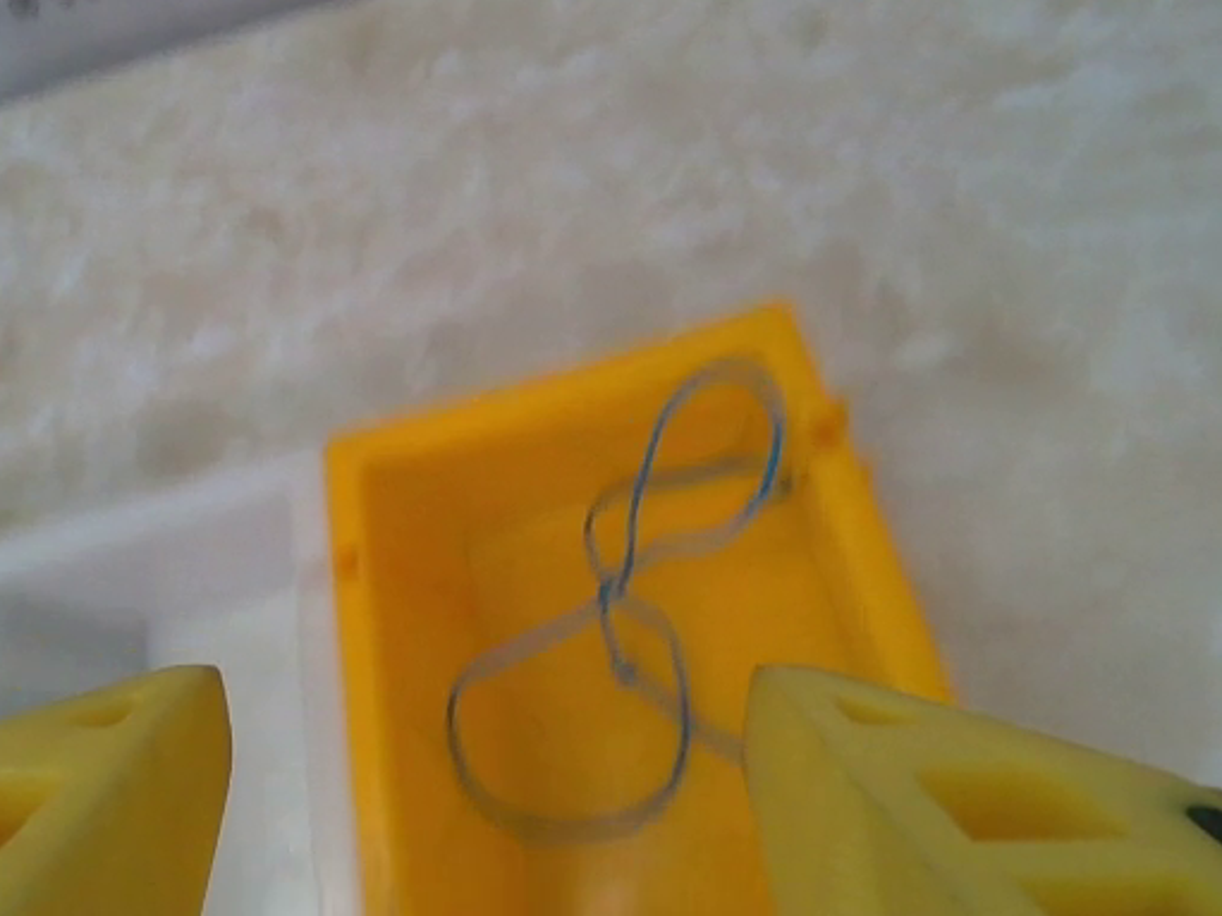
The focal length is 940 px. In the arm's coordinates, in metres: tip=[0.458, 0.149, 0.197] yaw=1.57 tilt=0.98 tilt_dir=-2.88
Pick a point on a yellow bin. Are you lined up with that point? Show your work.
Yellow bin: pixel (553, 405)
Going straight down, the gripper lands at: (731, 793)
Gap right in the picture ≈ -0.023 m
Gap up in the picture ≈ 0.083 m
Picture right, in the arm's axes = (cos(yaw), sin(yaw)) = (cos(1.57), sin(1.57)) = (0.001, 1.000)
Picture up, in the arm's axes = (-sin(yaw), cos(yaw)) = (-1.000, 0.001)
Move = gap right × picture right + gap up × picture up = -0.023 × (0.001, 1.000) + 0.083 × (-1.000, 0.001) = (-0.083, -0.023) m
New position = tip + move = (0.458, 0.149) + (-0.083, -0.023) = (0.375, 0.126) m
Distance to move = √((-0.083)² + (-0.023)²) = 0.086 m
Lined up (within 0.02 m)? 0.086 ≥ 0.02, so no
